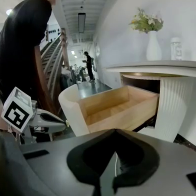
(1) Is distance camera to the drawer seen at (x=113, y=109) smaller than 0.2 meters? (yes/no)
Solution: No
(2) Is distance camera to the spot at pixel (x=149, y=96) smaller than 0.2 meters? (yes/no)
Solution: No
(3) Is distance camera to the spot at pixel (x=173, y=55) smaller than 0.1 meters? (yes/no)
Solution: No
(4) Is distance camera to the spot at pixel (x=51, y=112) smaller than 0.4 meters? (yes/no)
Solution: No
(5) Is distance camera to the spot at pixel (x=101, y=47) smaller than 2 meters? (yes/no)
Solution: No
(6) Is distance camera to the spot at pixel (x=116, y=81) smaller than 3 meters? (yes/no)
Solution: Yes
